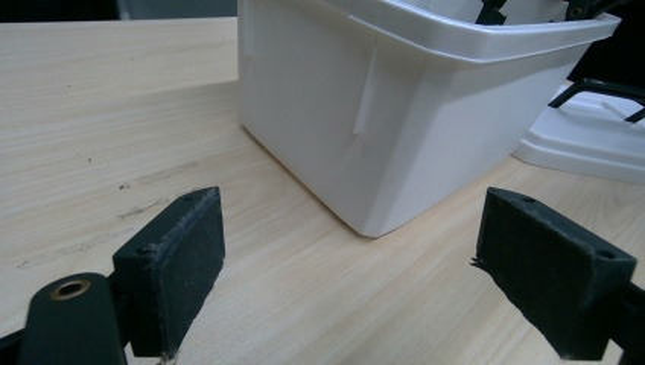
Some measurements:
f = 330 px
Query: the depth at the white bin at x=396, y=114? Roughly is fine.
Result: Roughly 16 centimetres
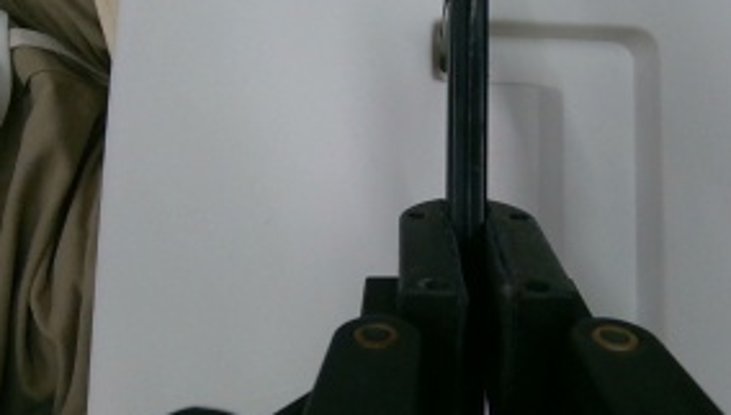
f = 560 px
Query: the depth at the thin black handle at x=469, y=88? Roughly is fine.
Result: Roughly 9 centimetres
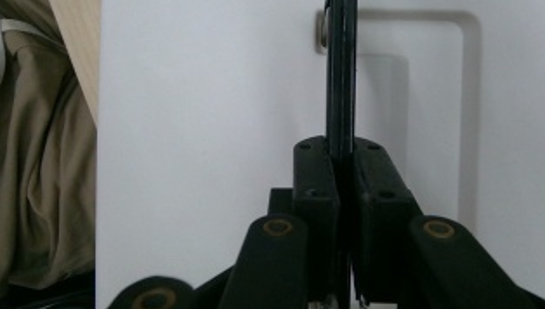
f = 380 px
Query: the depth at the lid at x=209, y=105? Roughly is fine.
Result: Roughly 14 centimetres
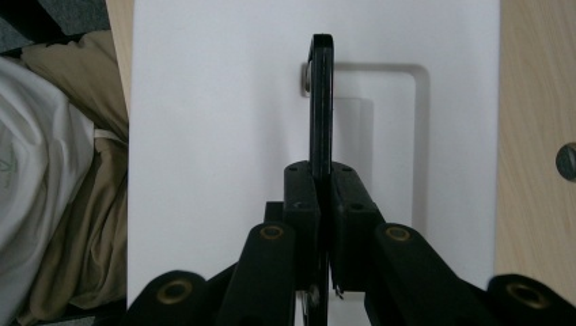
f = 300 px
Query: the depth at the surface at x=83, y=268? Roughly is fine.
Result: Roughly 42 centimetres
